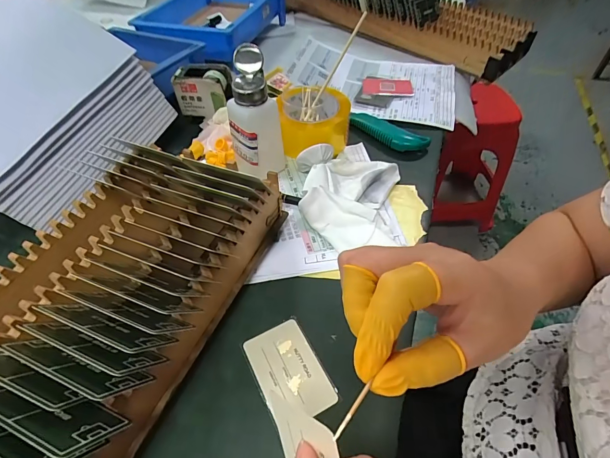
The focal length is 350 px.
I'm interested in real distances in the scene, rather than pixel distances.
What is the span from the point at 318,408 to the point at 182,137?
1.456 ft

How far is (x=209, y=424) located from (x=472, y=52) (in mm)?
711

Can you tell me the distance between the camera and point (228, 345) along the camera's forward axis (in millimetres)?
321

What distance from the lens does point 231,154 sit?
47.9cm

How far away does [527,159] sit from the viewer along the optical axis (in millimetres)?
1614

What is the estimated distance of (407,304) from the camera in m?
0.160

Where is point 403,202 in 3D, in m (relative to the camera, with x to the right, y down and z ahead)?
(0.125, -0.033, 0.438)

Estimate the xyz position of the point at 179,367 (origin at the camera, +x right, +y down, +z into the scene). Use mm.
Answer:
(-104, 114, 285)

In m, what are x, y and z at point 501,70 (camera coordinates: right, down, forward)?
(0.364, -0.293, 0.642)

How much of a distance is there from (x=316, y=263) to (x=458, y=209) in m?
1.007

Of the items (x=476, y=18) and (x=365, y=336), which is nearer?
(x=365, y=336)

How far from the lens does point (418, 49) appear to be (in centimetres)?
66.8

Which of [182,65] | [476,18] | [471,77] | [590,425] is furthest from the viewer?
[476,18]

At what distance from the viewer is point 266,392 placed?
0.960ft

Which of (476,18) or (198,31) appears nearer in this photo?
(198,31)

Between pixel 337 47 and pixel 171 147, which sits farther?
pixel 337 47

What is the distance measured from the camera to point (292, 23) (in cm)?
78.1

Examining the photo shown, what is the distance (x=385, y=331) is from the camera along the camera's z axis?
6.28 inches

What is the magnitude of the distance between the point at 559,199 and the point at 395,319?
166.6cm

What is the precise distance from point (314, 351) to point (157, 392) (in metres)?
0.133

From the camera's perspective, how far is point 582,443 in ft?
0.730

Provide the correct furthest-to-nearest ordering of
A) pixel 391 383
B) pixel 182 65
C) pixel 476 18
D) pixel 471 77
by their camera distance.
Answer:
pixel 476 18 > pixel 471 77 > pixel 182 65 > pixel 391 383

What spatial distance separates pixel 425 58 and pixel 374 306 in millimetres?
656
